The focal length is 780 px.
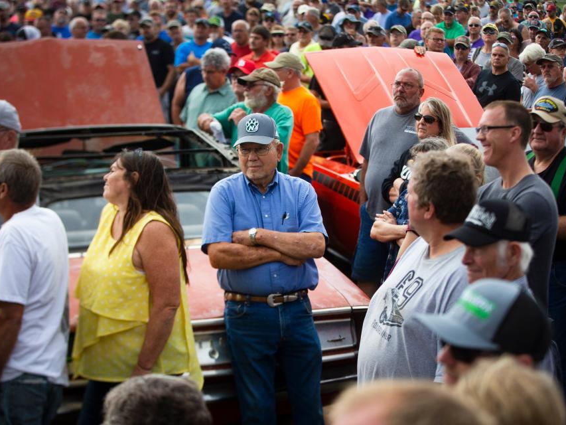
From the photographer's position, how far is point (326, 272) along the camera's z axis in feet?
16.7

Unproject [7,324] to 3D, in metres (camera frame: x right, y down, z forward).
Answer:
(-1.17, 0.48, 3.34)

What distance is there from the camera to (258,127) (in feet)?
13.7

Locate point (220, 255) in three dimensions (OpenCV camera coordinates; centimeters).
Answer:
(-32, 22, 398)

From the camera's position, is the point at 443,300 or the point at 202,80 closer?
the point at 443,300

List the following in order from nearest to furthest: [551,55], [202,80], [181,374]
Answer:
[181,374] → [551,55] → [202,80]

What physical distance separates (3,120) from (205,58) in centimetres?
350

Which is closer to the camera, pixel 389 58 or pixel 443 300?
pixel 443 300

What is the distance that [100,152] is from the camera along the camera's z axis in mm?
6440

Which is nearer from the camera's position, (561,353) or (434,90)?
(561,353)

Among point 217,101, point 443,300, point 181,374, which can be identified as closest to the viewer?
point 443,300

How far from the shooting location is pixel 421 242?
3.22m

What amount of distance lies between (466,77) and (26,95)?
182 inches

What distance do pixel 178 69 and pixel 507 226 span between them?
9.84 metres

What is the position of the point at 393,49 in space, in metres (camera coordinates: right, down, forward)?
(1.09, -1.61, 7.75)

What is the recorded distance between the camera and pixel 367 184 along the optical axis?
580 cm

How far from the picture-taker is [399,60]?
297 inches

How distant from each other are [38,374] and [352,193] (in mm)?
4049

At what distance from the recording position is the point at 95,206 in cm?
532

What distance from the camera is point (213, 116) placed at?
747 centimetres

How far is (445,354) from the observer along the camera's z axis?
192 cm

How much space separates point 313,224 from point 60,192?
204 centimetres

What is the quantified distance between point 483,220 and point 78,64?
708 centimetres
